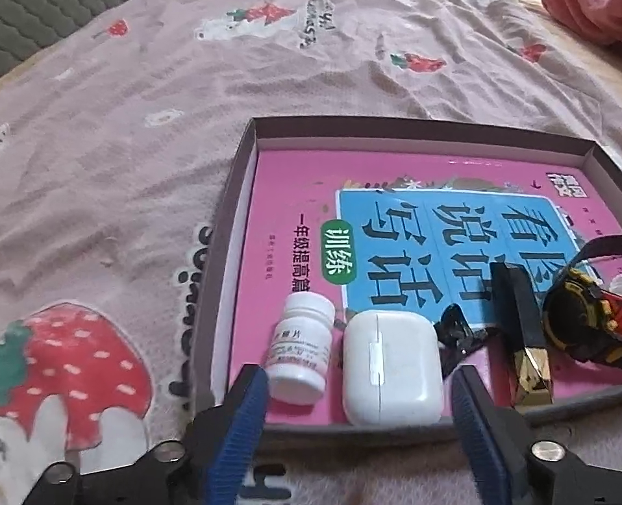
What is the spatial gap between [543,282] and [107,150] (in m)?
0.345

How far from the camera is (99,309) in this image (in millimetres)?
208

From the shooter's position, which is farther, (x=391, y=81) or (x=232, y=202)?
(x=391, y=81)

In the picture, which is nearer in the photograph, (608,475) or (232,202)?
(608,475)

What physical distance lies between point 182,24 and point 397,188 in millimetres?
478

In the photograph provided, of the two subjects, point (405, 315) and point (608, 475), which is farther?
point (405, 315)

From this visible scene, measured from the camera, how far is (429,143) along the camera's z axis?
301 millimetres

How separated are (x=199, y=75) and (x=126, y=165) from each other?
0.574 ft

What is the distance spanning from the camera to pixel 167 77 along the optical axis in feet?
1.319

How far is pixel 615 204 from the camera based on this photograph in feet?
0.855

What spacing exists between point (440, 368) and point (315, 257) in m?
0.098

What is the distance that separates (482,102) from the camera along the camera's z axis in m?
0.394

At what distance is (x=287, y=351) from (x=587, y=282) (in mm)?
148

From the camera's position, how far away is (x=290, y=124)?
0.962ft

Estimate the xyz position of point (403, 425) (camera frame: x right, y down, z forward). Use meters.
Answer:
(0.033, 0.064, 0.136)

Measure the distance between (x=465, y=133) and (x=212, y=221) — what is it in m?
0.204

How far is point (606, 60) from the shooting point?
63.9 centimetres

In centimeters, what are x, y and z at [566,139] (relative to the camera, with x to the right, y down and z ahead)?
(22.1, -10.3, 29.1)

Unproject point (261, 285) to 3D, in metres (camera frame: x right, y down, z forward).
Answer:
(-0.027, 0.018, 0.219)

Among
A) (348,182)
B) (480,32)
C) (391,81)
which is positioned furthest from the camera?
(480,32)

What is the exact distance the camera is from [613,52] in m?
0.680

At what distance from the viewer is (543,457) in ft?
0.204

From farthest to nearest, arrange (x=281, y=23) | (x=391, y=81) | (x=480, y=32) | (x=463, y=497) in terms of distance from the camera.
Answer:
(x=480, y=32)
(x=281, y=23)
(x=391, y=81)
(x=463, y=497)
